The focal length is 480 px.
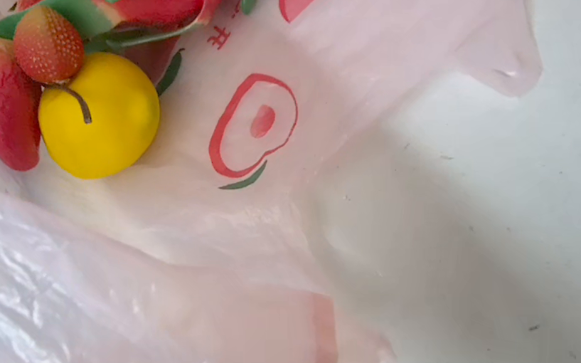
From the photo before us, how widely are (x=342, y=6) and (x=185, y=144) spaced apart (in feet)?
0.357

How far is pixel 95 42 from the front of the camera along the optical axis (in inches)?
10.27

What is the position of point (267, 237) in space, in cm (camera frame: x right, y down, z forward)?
(-1.3, 2.7, 24.3)

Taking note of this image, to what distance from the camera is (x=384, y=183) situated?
0.228 metres

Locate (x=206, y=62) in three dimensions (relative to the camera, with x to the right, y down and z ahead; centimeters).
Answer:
(-5.2, -6.6, 28.9)

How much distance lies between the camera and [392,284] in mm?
216

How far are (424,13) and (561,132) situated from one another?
7.7 centimetres

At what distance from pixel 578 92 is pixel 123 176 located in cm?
23.0

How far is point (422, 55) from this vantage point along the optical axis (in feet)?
0.777

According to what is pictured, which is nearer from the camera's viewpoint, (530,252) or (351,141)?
(530,252)

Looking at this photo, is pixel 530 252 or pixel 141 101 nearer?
pixel 530 252

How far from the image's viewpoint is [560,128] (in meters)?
0.209

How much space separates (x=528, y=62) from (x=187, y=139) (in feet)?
0.553

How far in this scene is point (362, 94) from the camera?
24.3 cm

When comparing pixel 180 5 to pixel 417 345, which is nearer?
pixel 417 345

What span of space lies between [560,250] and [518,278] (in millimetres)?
17

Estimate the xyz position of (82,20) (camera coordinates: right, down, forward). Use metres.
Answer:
(-0.111, -0.079, 0.243)

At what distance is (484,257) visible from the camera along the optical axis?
0.675ft

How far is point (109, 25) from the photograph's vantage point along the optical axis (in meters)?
0.247

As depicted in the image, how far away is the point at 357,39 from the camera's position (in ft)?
0.828

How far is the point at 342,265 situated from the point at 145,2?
0.517 feet
